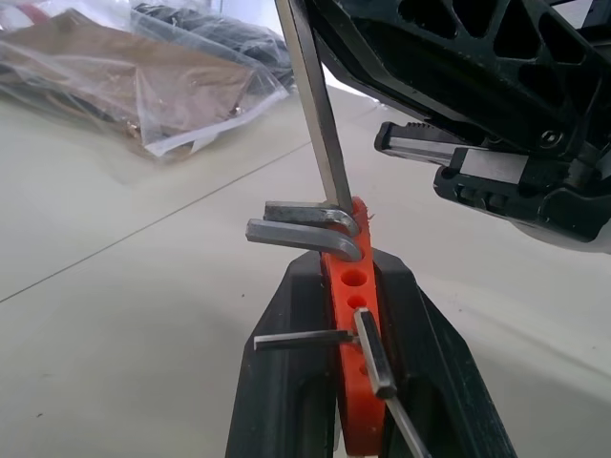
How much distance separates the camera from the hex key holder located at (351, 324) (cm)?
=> 6.4 cm.
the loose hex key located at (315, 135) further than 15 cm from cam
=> Nope.
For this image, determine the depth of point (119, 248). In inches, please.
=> 8.0 in.
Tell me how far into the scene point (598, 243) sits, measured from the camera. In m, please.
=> 0.097 m.
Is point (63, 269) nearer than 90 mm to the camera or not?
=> Nope.
